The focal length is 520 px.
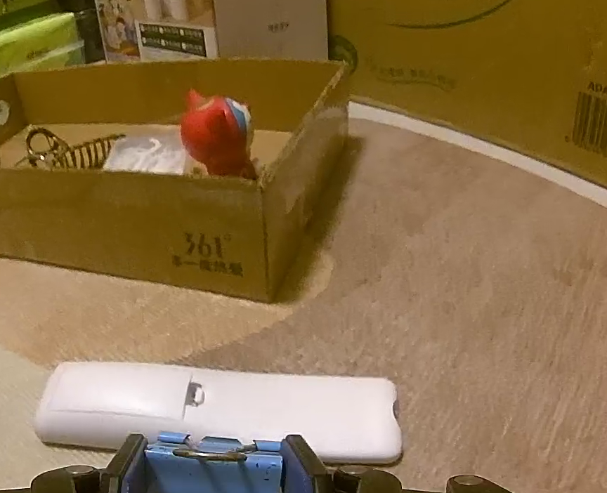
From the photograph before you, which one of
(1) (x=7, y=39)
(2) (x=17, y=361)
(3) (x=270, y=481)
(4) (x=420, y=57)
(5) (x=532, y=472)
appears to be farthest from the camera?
(1) (x=7, y=39)

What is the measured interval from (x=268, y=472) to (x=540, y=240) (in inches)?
10.05

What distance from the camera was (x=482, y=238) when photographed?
1.002ft

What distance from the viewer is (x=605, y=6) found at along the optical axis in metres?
0.304

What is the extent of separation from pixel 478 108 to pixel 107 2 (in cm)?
48.0

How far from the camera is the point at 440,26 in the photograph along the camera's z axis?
406 millimetres

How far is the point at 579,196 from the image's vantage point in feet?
1.165

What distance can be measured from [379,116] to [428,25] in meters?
0.098

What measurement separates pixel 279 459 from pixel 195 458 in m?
0.019

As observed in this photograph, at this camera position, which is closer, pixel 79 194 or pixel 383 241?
pixel 79 194

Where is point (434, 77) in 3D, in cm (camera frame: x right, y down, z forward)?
(11.7, -14.8, 43.4)

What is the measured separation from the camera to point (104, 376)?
187 mm

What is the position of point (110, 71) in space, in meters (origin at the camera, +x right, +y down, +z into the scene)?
(-0.165, -0.161, 0.431)

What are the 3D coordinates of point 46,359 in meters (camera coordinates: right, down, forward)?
(-0.119, 0.051, 0.220)

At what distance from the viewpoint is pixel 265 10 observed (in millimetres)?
417

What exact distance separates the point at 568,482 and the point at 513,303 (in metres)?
0.105

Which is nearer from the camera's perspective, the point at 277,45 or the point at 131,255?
the point at 131,255

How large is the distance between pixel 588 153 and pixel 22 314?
0.408 meters

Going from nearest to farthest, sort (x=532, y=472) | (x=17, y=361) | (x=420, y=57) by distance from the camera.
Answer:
(x=532, y=472), (x=17, y=361), (x=420, y=57)

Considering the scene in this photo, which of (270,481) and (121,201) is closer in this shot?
(270,481)

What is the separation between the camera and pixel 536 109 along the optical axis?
383 mm

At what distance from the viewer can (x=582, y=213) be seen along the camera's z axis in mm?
334

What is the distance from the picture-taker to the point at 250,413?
184mm
